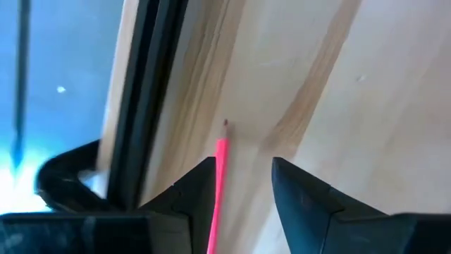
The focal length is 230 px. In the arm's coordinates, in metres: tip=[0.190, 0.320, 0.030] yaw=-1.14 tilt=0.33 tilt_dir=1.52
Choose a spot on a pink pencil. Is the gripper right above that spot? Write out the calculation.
Pink pencil: pixel (221, 154)
Going straight down, the gripper lands at: (260, 147)
Error right in the image ≈ -0.026 m
Error up in the image ≈ -0.006 m
Image right, in the arm's axes = (cos(yaw), sin(yaw)) = (cos(-1.14), sin(-1.14)) = (0.418, -0.909)
Image up, in the arm's axes = (-sin(yaw), cos(yaw)) = (0.909, 0.418)
Move = error right × image right + error up × image up = -0.026 × (0.418, -0.909) + (-0.006) × (0.909, 0.418) = (-0.016, 0.021) m
New position = tip + move = (0.190, 0.320) + (-0.016, 0.021) = (0.174, 0.341) m
Distance to move = √((-0.016)² + 0.021²) = 0.026 m
Lined up (within 0.02 m)? 0.026 ≥ 0.02, so no
